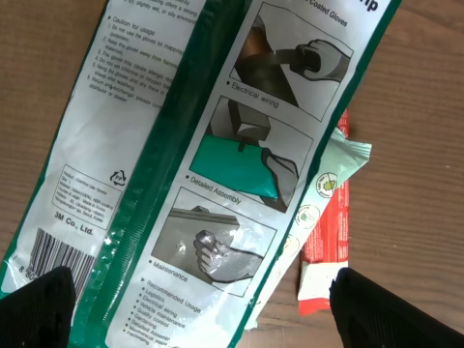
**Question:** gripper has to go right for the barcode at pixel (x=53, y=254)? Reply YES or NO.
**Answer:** NO

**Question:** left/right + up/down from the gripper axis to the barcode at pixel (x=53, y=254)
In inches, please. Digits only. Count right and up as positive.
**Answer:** [-3.0, -1.5]

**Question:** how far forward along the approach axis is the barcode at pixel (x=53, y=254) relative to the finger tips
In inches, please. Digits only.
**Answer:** 2.3

